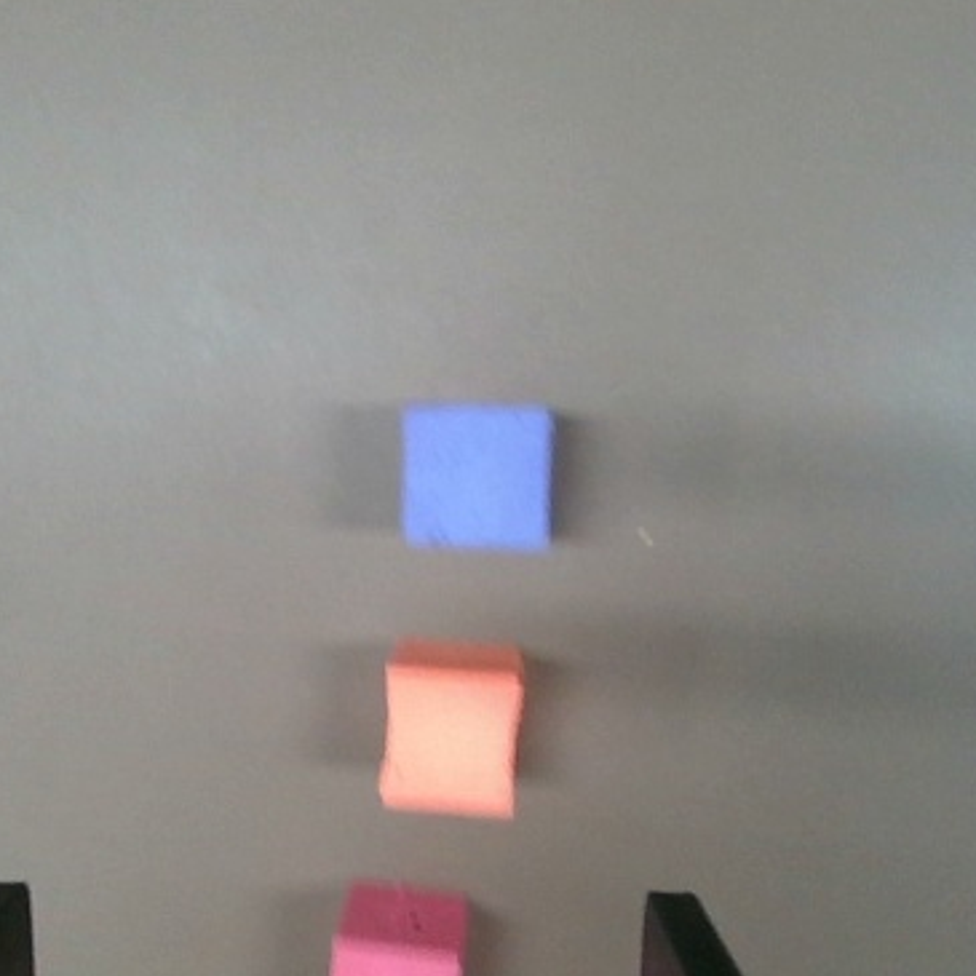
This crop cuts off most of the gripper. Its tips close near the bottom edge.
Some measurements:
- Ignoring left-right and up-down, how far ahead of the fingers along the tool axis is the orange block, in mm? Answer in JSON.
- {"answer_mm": 288}
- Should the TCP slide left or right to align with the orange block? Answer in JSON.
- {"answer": "right"}
